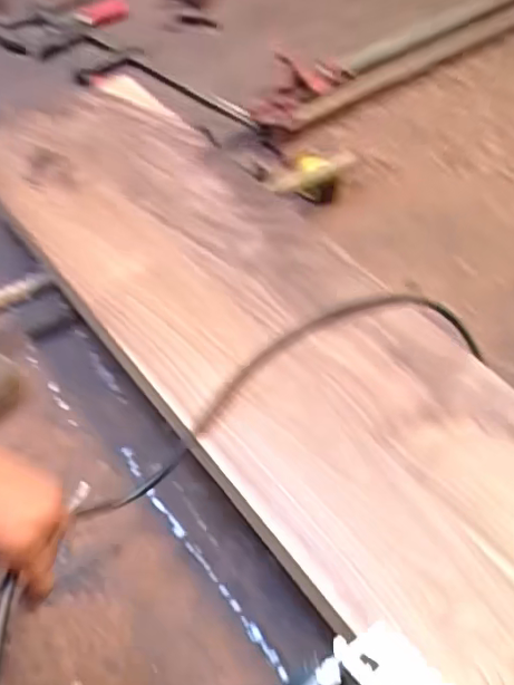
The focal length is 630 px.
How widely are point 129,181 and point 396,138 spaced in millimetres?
492

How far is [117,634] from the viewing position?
586 millimetres

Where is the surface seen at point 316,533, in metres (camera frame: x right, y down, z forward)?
(0.053, 0.172, 0.542)

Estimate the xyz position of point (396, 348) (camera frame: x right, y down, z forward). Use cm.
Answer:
(14.3, 1.5, 68.1)

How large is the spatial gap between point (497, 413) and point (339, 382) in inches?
6.11

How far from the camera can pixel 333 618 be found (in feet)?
1.61

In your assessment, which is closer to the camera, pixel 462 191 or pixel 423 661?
pixel 423 661

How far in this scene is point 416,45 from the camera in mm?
1326

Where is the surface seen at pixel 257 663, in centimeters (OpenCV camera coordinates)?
(0.1, 31.3, 55.9)

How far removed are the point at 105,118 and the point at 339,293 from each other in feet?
1.69

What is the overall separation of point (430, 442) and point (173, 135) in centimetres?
62.6

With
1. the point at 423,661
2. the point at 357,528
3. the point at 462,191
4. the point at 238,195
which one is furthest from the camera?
the point at 462,191

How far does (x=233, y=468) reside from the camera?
0.59 metres

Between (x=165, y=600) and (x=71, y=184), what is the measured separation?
1.907ft

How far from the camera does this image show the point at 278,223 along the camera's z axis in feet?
2.78

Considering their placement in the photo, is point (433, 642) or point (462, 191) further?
point (462, 191)

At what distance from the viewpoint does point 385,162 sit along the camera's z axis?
113.2cm

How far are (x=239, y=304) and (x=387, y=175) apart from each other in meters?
0.48

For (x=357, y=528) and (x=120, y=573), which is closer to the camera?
(x=357, y=528)

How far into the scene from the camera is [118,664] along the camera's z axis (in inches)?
22.15

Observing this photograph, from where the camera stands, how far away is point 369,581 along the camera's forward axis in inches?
19.85

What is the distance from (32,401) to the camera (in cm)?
79.7

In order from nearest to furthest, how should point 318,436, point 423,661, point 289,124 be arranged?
1. point 423,661
2. point 318,436
3. point 289,124
